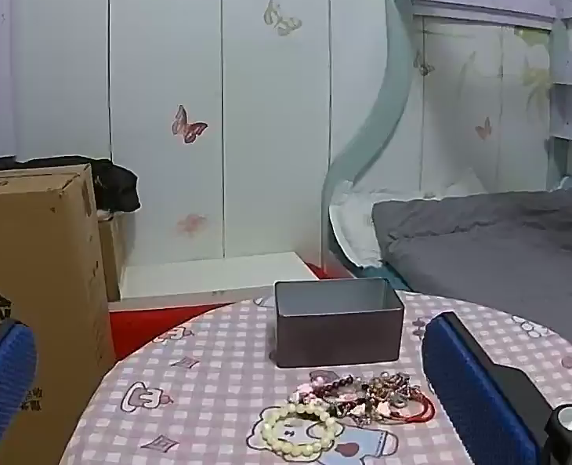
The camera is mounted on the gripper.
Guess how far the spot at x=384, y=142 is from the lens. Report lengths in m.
1.781 m
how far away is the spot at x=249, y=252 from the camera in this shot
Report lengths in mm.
1805 mm
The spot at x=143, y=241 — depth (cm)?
169.3 cm
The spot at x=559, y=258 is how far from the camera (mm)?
1281 mm
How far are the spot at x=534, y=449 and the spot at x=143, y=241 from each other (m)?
1.715 m
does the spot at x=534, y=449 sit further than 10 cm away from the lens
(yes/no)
no
